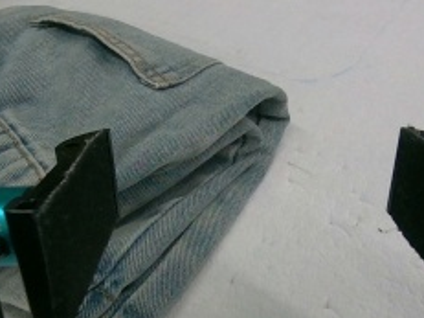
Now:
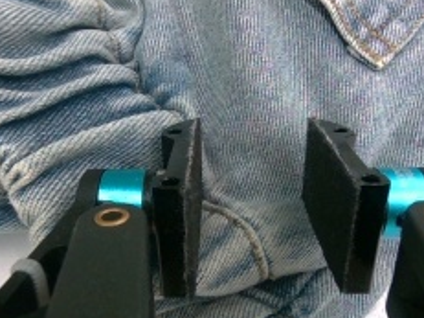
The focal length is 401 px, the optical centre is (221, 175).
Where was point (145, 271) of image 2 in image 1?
on the gripper
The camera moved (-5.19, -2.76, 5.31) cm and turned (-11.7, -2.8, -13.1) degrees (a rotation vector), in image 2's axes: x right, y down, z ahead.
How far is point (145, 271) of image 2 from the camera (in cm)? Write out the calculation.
Match in image 1: it moves with the camera, so can't triangulate
Depth by eye ≈ 5.9 cm
